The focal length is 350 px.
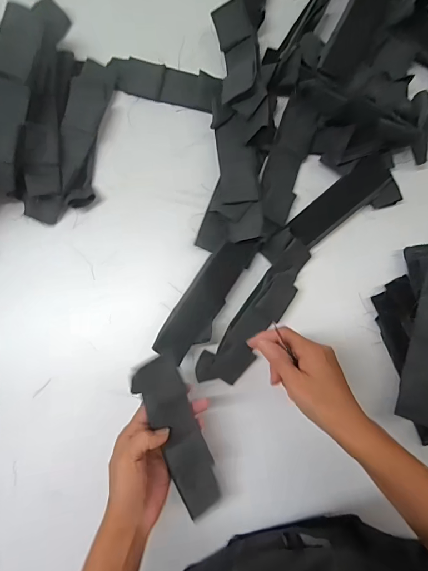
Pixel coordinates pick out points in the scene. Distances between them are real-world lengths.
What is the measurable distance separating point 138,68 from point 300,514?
2.078ft

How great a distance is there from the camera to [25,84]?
0.426 m

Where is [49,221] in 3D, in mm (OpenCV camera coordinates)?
(-221, -86, 476)

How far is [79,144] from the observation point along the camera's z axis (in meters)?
0.477

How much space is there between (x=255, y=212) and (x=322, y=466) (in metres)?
0.334

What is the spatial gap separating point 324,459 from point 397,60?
21.80 inches

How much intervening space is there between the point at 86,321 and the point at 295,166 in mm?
356

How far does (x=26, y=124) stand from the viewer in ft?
1.407

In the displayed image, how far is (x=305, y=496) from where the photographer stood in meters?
0.451

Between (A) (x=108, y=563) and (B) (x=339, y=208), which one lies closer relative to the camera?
(A) (x=108, y=563)

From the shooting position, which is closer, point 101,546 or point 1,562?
point 101,546

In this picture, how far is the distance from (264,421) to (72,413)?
0.253 meters

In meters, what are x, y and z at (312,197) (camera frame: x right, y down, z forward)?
(0.134, -0.119, 0.481)

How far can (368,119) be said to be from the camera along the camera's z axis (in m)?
0.427

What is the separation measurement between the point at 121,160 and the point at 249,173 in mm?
183

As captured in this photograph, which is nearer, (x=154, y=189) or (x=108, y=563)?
(x=108, y=563)

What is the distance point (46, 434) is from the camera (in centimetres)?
46.2

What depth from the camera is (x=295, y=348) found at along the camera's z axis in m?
0.338

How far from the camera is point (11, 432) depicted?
45.8 centimetres

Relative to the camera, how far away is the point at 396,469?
0.965ft

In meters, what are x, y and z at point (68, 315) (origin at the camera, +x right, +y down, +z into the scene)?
(-0.195, 0.040, 0.475)
